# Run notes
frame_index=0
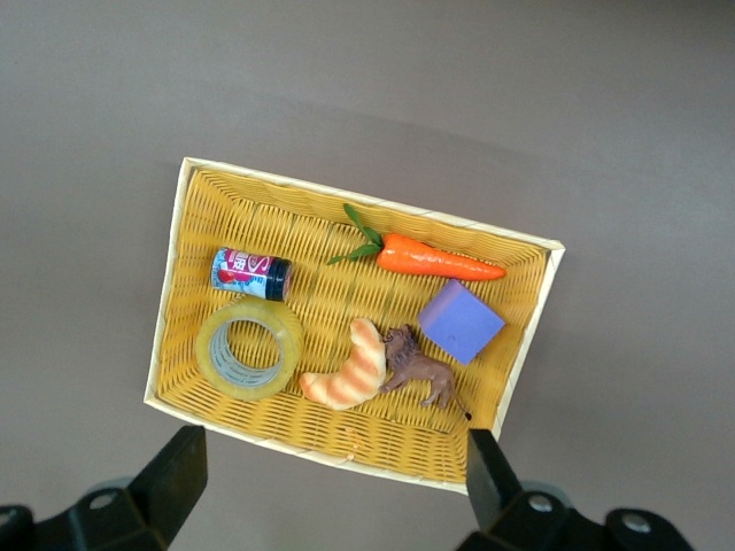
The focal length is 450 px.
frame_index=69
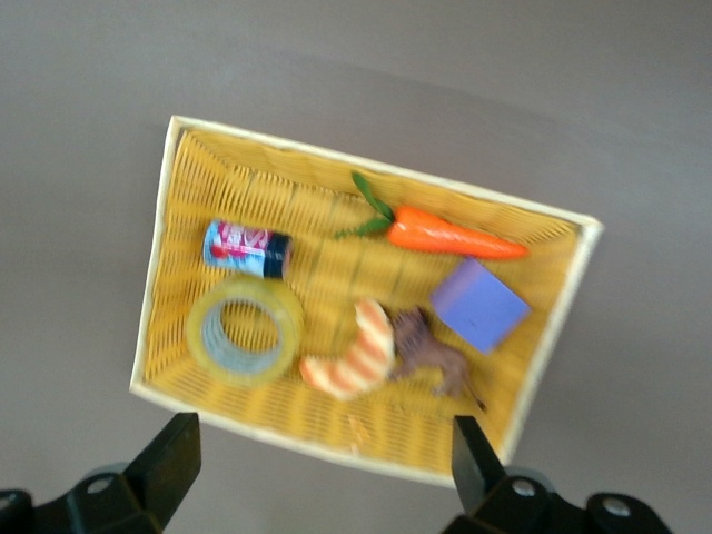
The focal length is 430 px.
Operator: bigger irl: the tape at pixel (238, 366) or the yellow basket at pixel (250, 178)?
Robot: the yellow basket
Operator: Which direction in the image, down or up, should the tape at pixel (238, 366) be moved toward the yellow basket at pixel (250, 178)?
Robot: up
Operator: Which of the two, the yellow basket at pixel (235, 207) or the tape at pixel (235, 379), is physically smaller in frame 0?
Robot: the tape
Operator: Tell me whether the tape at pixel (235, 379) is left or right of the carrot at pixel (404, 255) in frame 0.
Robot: left
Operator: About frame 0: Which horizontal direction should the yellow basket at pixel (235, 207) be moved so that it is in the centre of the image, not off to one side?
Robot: right
